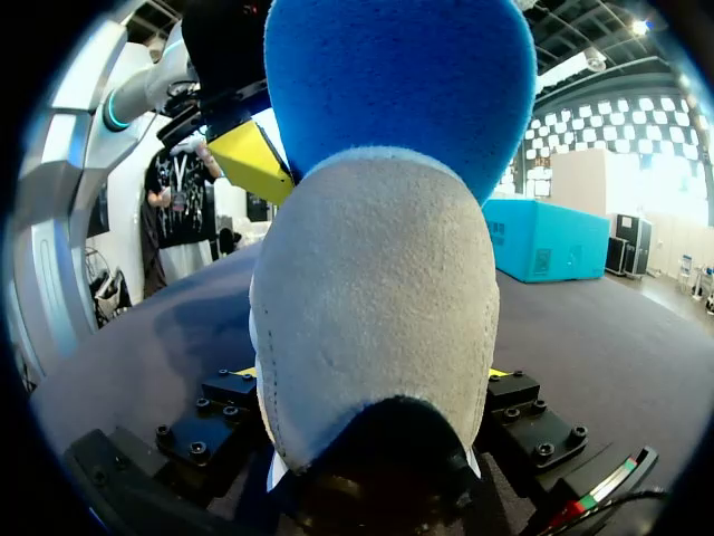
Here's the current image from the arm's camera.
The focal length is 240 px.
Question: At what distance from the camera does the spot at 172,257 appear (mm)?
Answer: approximately 917 mm

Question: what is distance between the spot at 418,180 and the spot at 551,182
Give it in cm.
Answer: approximately 639.0 cm

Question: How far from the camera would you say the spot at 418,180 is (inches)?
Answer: approximately 1.9 in

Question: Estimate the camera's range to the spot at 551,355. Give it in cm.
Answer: approximately 15.5 cm

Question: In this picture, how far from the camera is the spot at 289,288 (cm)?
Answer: approximately 4.8 cm

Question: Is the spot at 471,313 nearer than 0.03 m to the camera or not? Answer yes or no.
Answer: no

